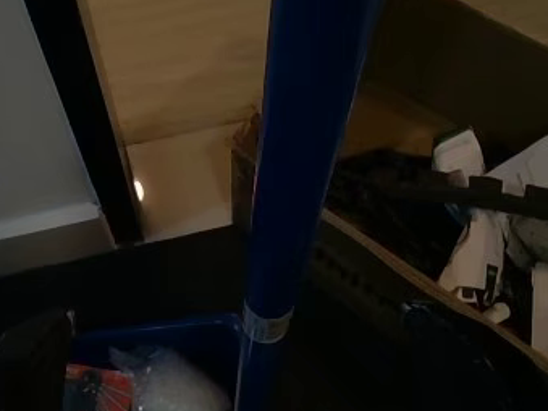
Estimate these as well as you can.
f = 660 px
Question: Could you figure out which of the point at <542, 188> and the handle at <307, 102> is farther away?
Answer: point at <542, 188>

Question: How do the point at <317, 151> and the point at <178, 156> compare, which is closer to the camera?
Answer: point at <317, 151>

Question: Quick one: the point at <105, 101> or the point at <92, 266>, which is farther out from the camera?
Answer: point at <92, 266>

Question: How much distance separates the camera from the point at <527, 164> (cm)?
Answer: 67.2

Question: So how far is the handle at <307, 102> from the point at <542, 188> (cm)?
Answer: 55.1

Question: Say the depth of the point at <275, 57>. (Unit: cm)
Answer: 12.0

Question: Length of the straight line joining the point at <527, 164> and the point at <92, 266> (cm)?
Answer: 45.0

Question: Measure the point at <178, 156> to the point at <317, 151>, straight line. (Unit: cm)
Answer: 65.1

